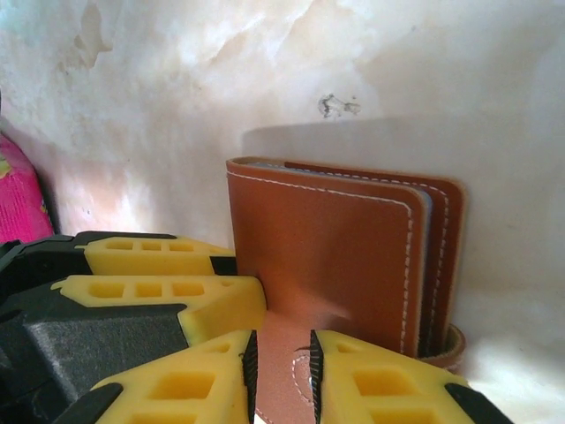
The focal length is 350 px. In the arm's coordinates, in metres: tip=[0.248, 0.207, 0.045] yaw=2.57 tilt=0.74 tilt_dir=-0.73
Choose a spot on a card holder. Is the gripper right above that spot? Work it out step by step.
Card holder: at (351, 249)
Where the gripper would land: (322, 317)
Error right in the image ≈ 0.008 m
Error up in the image ≈ 0.026 m
Image right, in the arm's axes = (cos(yaw), sin(yaw)) = (cos(2.57), sin(2.57)) = (-0.841, 0.541)
Image up, in the arm's axes = (-sin(yaw), cos(yaw)) = (-0.541, -0.841)
Move = error right * image right + error up * image up = 0.008 * (-0.841, 0.541) + 0.026 * (-0.541, -0.841) = (-0.021, -0.018) m
New position = tip + move = (0.248, 0.207) + (-0.021, -0.018) = (0.227, 0.189) m
Distance to move = sqrt((-0.021)^2 + (-0.018)^2) = 0.028 m
Lined up (within 0.02 m)? 0.028 >= 0.02, so no
